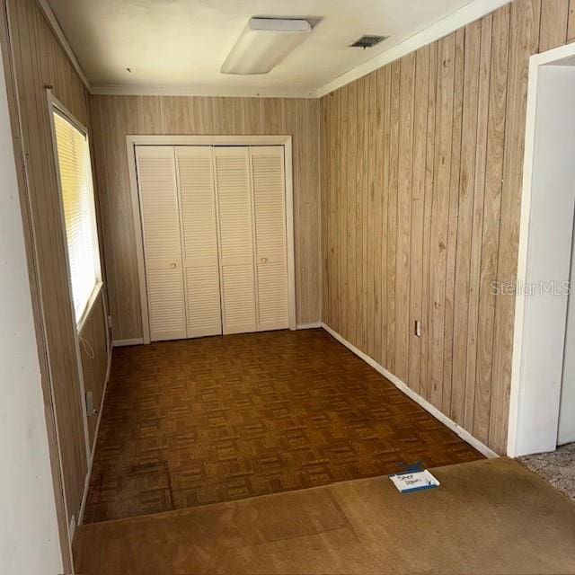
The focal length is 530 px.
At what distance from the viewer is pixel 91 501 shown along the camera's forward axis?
2.57 meters

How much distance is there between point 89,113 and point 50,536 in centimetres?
395

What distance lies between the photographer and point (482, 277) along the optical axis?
285 centimetres

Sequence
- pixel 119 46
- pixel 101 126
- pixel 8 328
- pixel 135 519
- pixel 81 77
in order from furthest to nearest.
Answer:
pixel 101 126 > pixel 81 77 > pixel 119 46 > pixel 135 519 > pixel 8 328

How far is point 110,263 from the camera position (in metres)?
5.00

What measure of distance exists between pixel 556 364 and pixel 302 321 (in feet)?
10.5

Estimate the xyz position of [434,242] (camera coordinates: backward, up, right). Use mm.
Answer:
(-3301, 284, 919)

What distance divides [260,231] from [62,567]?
3.95 m

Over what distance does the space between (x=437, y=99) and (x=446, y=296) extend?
1.19m

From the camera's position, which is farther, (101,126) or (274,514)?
(101,126)

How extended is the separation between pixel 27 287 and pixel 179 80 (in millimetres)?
3479

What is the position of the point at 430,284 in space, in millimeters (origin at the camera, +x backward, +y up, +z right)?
(-3379, 20, 917)

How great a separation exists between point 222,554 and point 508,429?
5.13 ft

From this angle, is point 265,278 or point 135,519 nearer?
point 135,519

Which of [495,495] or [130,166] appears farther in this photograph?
[130,166]

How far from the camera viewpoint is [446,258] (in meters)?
3.17

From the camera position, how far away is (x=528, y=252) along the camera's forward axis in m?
2.48

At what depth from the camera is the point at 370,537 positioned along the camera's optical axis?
6.89 ft

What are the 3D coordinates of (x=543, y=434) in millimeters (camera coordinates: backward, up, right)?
(-2684, -747, 1300)

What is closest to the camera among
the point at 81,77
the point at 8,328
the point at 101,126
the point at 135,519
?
the point at 8,328

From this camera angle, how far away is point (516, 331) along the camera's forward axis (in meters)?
2.59

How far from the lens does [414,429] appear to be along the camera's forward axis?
10.6ft

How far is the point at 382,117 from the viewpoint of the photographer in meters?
3.87
